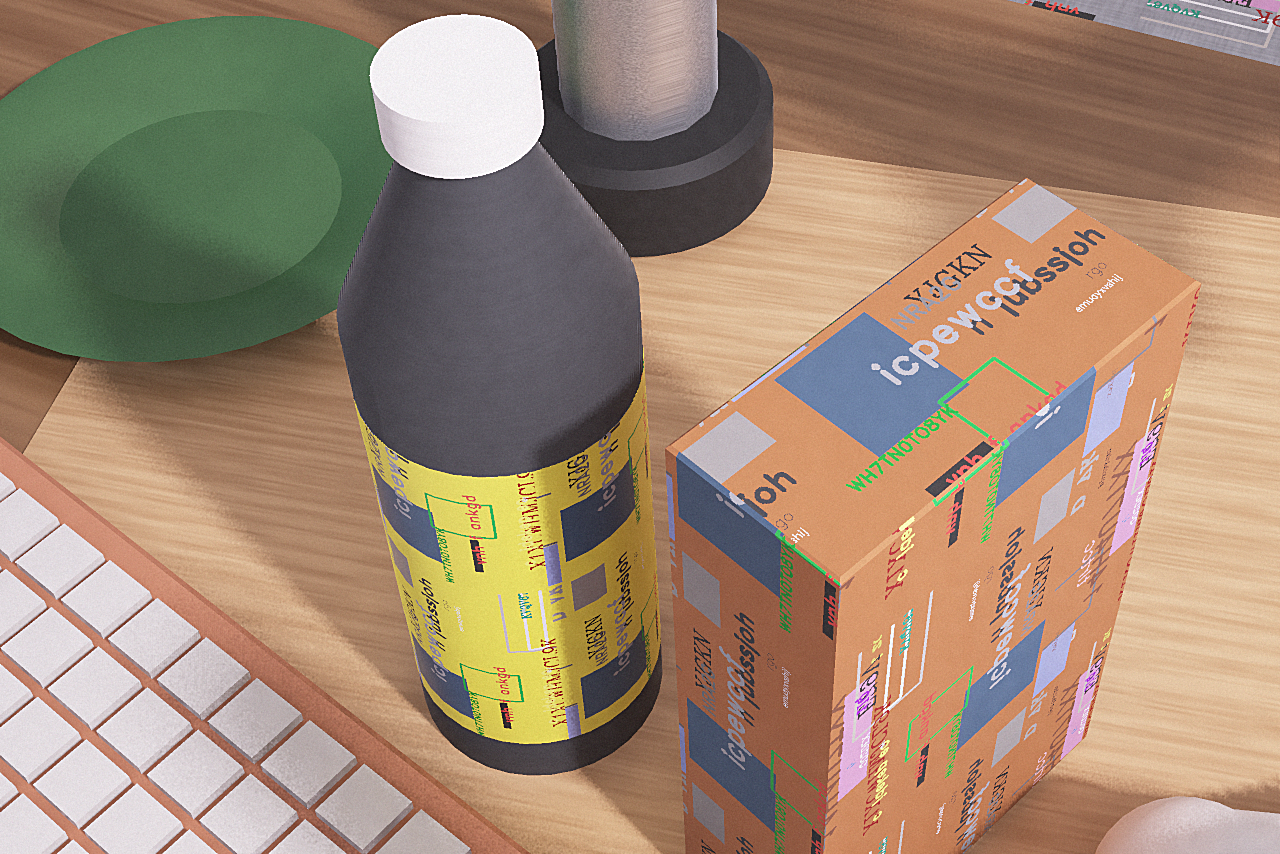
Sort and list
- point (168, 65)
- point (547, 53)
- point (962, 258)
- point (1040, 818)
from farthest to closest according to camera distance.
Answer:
point (168, 65)
point (547, 53)
point (1040, 818)
point (962, 258)

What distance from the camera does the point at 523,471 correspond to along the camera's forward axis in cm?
38.1

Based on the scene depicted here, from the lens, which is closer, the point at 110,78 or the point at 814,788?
the point at 814,788

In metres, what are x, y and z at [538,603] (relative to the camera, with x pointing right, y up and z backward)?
(-0.022, -0.038, -0.415)

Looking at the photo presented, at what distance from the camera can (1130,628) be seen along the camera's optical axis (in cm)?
48.9

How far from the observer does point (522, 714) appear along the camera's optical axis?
0.448 m

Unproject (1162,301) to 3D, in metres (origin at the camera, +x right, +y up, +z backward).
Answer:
(0.094, 0.023, -0.346)

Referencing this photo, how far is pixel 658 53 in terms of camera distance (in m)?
0.543

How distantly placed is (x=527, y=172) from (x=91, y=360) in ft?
0.845

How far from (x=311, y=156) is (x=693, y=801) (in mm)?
285

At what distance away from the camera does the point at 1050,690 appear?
426 mm

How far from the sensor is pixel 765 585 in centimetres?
33.0

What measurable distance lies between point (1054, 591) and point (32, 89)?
1.295 feet

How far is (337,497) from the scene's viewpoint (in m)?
0.529

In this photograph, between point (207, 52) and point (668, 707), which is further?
point (207, 52)

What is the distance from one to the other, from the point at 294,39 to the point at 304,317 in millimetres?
131

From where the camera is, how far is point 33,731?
1.521 ft
